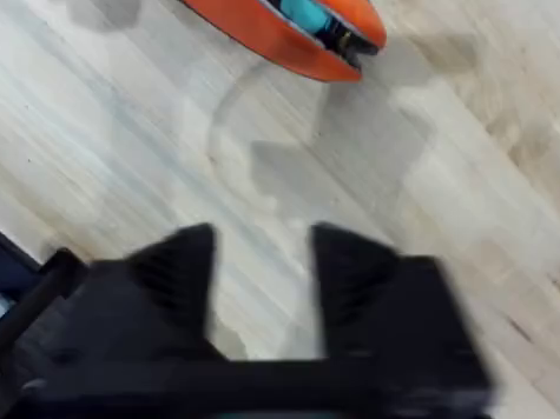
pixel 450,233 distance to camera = 45.8 centimeters.
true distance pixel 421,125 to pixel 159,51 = 25.9 centimeters.
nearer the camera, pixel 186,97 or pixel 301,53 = Pixel 301,53.
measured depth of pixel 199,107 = 42.0 centimeters.
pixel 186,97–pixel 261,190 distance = 11.9 centimeters.
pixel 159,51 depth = 40.3 centimeters.
